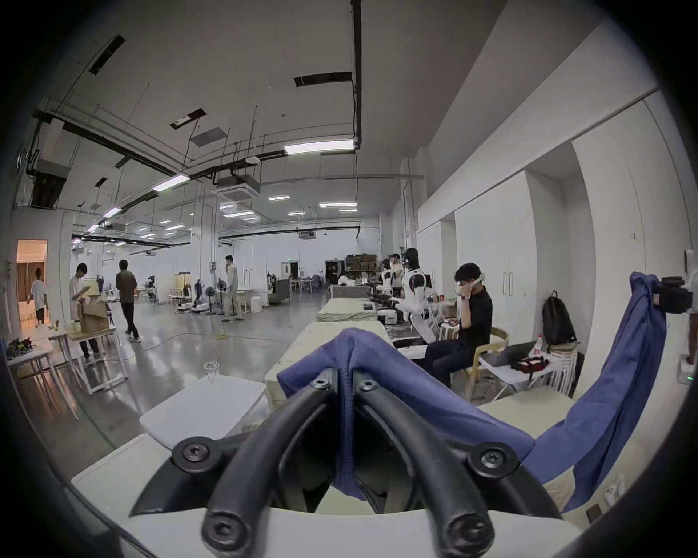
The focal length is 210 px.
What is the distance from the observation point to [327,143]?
2.876m

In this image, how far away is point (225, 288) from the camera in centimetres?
598.9

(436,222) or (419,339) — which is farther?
(436,222)

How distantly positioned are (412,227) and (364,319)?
397.4 cm

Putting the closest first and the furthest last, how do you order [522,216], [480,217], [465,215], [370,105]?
1. [522,216]
2. [480,217]
3. [465,215]
4. [370,105]

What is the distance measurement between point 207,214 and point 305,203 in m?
4.041

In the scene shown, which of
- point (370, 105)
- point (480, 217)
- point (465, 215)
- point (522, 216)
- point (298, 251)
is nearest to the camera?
point (522, 216)

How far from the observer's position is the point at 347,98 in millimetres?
3504

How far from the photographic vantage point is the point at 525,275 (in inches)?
63.04

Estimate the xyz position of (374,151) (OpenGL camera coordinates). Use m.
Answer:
(0.821, 4.149, -5.800)

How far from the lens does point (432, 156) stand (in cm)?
523.5

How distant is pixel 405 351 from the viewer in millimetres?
2297

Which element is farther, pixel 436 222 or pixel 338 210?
pixel 338 210

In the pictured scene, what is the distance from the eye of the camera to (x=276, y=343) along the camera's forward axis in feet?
11.756

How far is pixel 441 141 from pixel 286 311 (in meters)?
6.806

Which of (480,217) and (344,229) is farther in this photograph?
(344,229)

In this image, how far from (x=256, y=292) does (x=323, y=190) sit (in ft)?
14.450

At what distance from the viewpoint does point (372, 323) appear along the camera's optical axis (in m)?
3.128

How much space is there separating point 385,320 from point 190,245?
7.483 meters

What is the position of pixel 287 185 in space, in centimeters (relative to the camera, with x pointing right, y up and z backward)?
(-217.1, 335.0, -659.1)

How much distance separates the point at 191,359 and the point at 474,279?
13.249 feet

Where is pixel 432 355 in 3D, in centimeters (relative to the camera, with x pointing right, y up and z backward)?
(84.1, -76.1, -189.3)

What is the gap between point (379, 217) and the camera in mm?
8165
